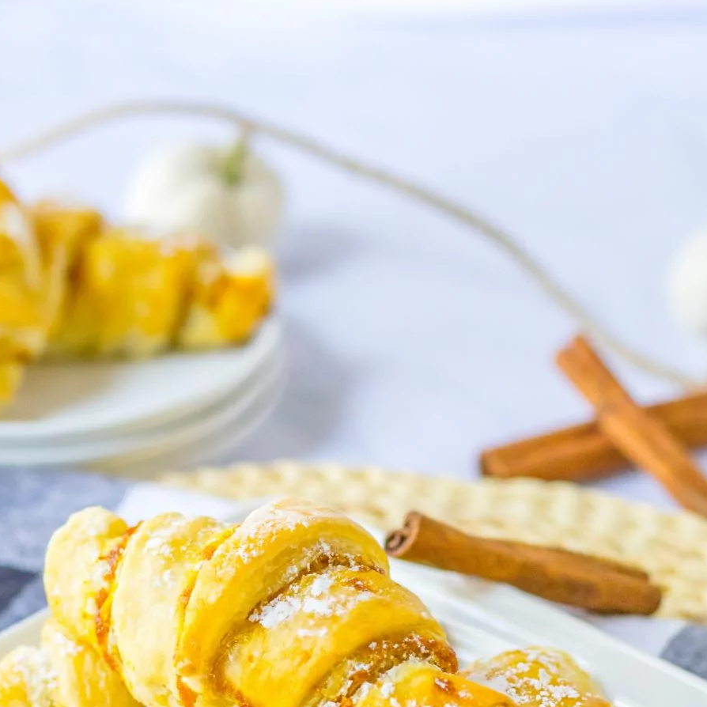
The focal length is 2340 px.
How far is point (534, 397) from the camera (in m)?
0.858
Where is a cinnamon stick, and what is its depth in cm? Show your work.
Pixel: (527, 569)
Opposite edges: (391, 533), (659, 601)
Size in the image = √((659 - 391)² + (601 - 533)²) = 276 px
True size ≈ 7.2 cm
Distance from the camera = focal length × true size / size in the image = 2340 × 7.2 / 276 = 61.0 cm
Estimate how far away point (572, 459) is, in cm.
78.0
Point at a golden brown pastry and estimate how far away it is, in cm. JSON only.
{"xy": [277, 640], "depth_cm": 49.9}
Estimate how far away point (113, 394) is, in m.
0.776
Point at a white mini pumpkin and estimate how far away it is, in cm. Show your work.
Pixel: (208, 194)
Opposite edges: (130, 185), (283, 204)
Size in the image = √((283 - 130)² + (204 - 185)²) = 154 px
True size ≈ 6.0 cm
Distance from the camera = focal length × true size / size in the image = 2340 × 6.0 / 154 = 91.2 cm
